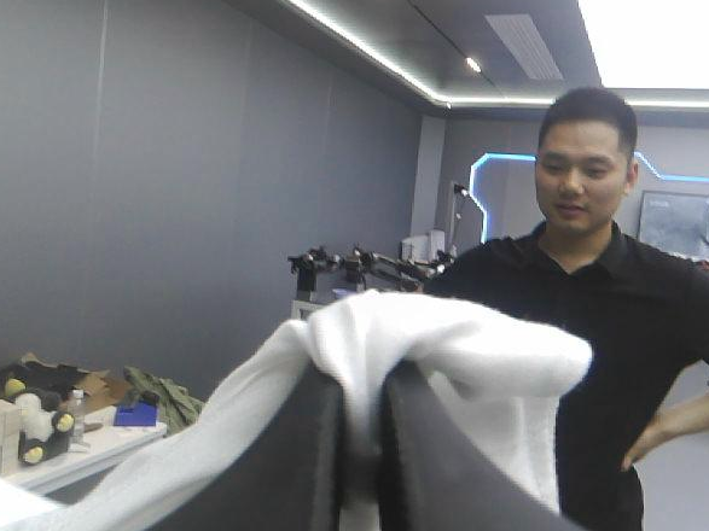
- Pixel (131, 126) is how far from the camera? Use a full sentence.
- Pixel (131, 126) lies at roughly 283.0 centimeters from the camera.
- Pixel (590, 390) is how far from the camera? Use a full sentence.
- Pixel (590, 390) lies at roughly 114.3 centimeters from the camera.
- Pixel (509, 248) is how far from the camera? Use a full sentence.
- Pixel (509, 248) lies at roughly 127.6 centimeters from the camera.
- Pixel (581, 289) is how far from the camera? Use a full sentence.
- Pixel (581, 289) lies at roughly 115.2 centimeters from the camera.
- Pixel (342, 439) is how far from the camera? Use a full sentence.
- Pixel (342, 439) lies at roughly 9.6 centimeters from the camera.
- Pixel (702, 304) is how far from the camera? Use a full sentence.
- Pixel (702, 304) lies at roughly 109.9 centimeters from the camera.
